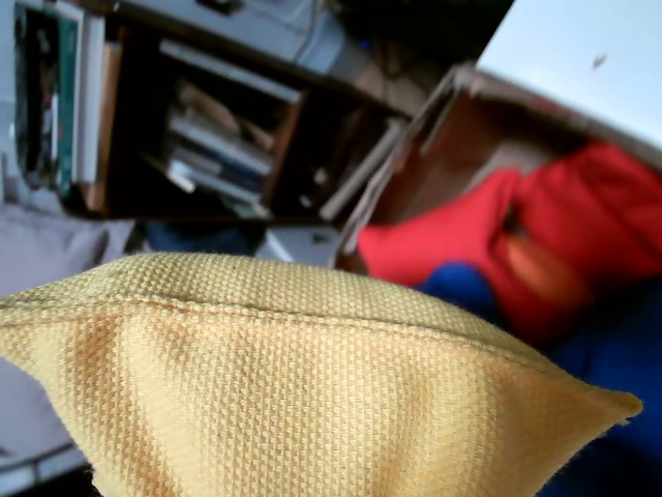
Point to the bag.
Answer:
(299, 393)

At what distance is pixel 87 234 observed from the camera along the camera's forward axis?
2.413ft
